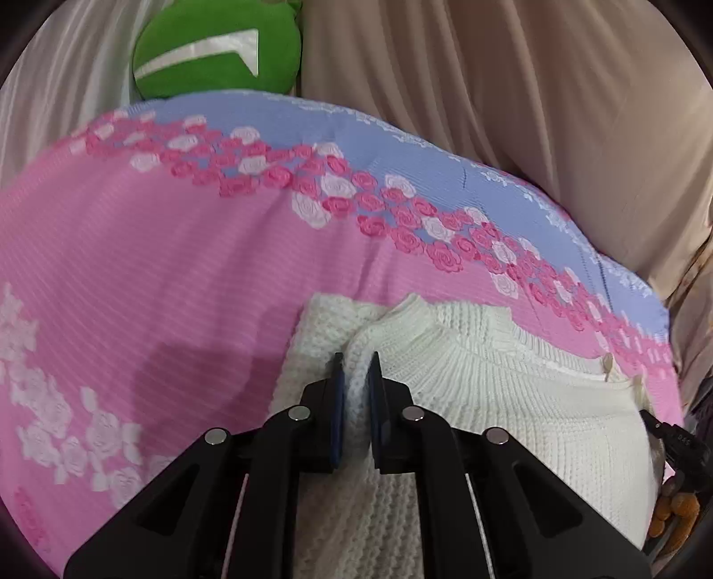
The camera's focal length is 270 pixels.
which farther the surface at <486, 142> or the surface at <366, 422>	surface at <486, 142>
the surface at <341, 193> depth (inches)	9.3
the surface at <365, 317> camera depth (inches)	5.8
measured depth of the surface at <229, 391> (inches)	4.4
